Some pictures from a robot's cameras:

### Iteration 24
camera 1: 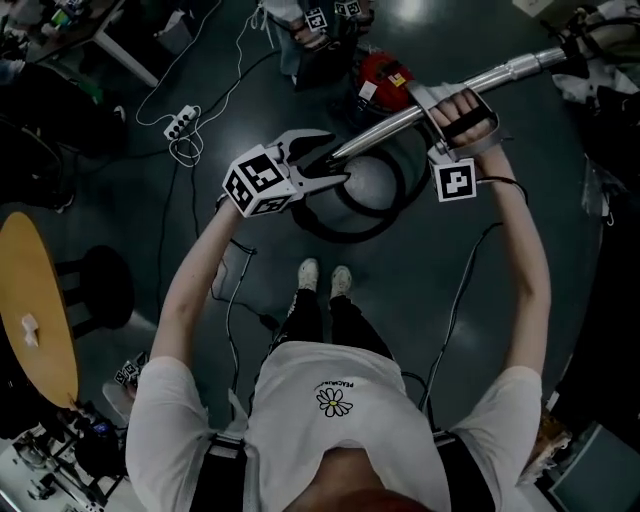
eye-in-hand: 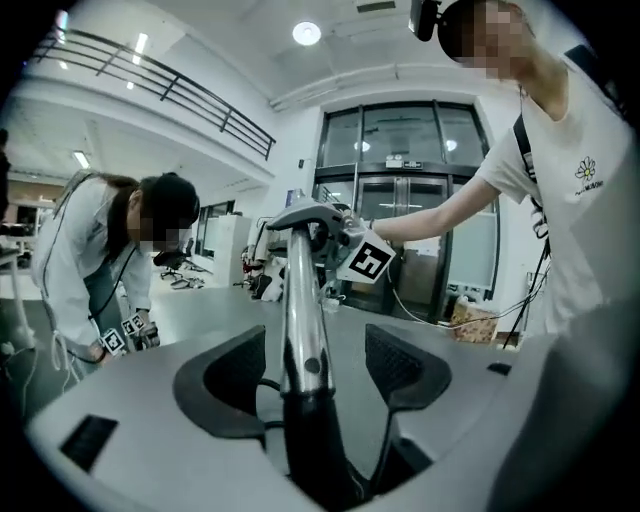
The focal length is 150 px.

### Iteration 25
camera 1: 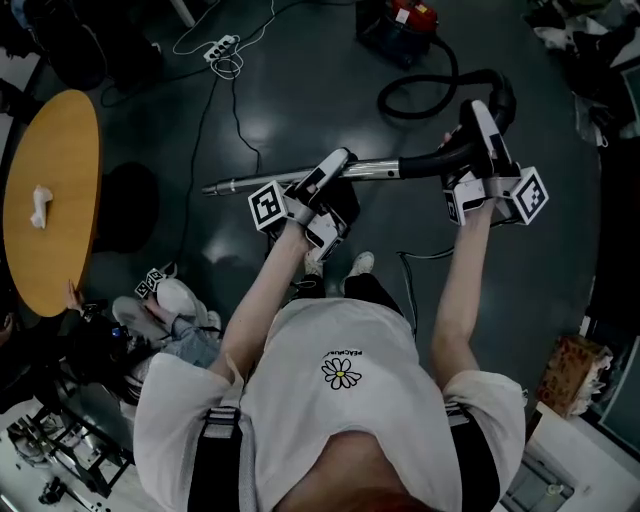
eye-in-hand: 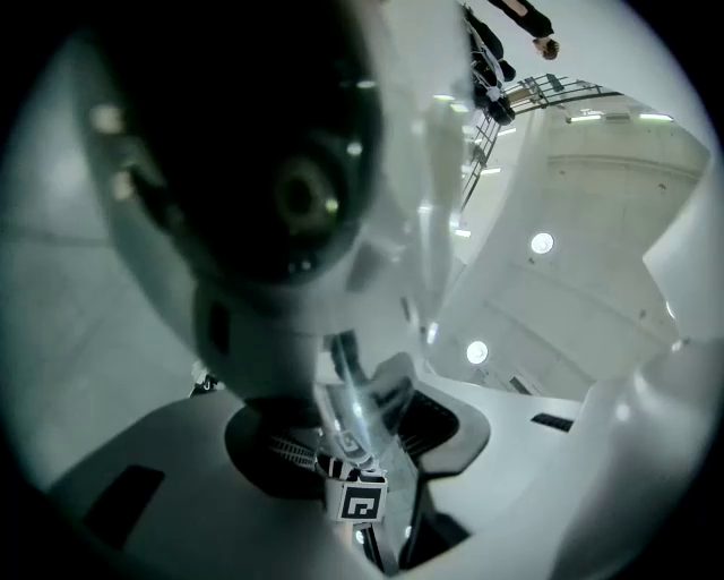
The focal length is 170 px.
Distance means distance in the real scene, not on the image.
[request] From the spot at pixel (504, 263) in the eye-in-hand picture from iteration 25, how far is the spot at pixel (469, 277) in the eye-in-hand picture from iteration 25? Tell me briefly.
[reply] Roughly 1.26 metres.
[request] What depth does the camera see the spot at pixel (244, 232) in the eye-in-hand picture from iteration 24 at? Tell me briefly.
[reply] Approximately 3.51 metres.
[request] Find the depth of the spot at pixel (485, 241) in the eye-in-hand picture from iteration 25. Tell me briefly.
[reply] Maybe 4.11 metres.
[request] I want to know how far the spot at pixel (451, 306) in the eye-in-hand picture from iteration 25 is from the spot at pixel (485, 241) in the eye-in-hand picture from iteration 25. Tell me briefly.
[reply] 2.10 metres or so.
